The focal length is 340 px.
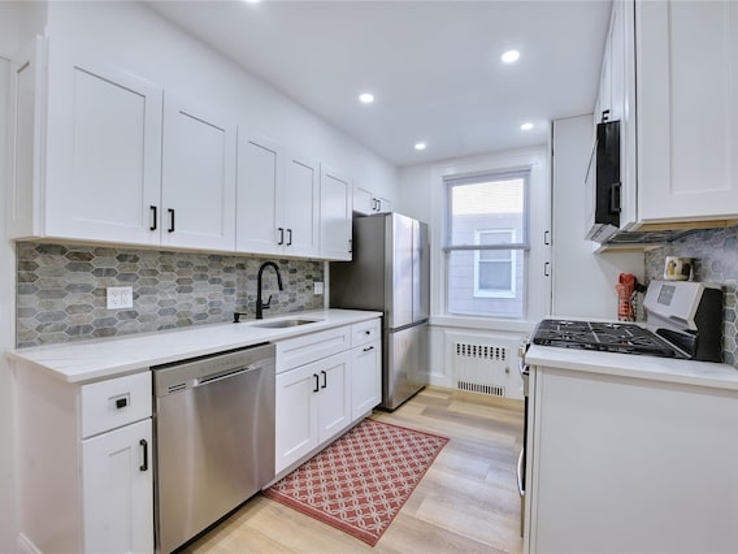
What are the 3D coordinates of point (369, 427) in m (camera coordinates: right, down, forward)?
(0.01, 1.25, 2.81)

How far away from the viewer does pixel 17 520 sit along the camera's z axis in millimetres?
1565

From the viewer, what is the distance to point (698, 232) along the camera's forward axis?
1.55 metres

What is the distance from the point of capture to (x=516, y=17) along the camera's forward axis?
1751mm

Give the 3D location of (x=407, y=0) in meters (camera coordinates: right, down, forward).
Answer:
(0.20, -1.38, 1.68)

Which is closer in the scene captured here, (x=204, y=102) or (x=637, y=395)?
(x=637, y=395)

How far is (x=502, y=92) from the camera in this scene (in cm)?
247

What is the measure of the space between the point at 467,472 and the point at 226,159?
245 centimetres

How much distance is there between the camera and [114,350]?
150 cm

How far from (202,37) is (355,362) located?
2362 mm

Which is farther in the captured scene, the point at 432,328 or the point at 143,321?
the point at 432,328

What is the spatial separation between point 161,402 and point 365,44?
2.16 meters

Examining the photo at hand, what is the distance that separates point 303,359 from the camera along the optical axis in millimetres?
2165

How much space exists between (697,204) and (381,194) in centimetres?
300

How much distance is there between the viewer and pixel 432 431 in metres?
2.72

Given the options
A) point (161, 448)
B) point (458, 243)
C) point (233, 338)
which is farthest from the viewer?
point (458, 243)

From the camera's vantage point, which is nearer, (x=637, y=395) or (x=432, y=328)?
(x=637, y=395)

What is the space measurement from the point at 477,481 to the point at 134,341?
208 cm

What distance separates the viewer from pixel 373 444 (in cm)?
252

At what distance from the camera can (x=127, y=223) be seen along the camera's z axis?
161 centimetres

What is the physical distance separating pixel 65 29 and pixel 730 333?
298 centimetres

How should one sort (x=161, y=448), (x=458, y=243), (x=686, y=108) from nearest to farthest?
1. (x=686, y=108)
2. (x=161, y=448)
3. (x=458, y=243)

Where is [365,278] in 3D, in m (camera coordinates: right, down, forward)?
(-0.02, 0.02, 3.19)
